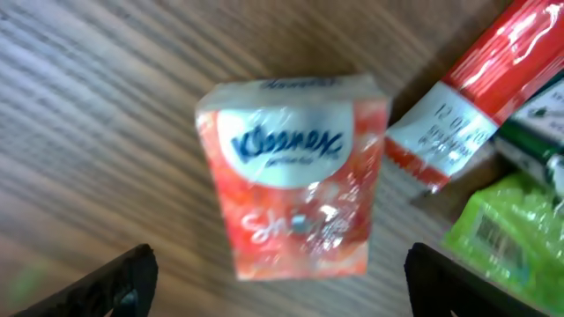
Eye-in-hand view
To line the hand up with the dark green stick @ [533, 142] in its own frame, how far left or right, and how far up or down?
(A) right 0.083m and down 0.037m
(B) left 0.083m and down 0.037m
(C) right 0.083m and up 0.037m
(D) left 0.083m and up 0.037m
C
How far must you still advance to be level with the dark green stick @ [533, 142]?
0.015m
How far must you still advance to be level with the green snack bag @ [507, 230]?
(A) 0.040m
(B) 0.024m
B
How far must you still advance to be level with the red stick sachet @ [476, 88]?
0.021m
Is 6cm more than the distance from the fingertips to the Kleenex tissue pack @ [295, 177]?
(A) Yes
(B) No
A
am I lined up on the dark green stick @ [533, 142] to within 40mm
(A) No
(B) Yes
A
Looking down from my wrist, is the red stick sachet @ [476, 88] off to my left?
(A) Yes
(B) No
B
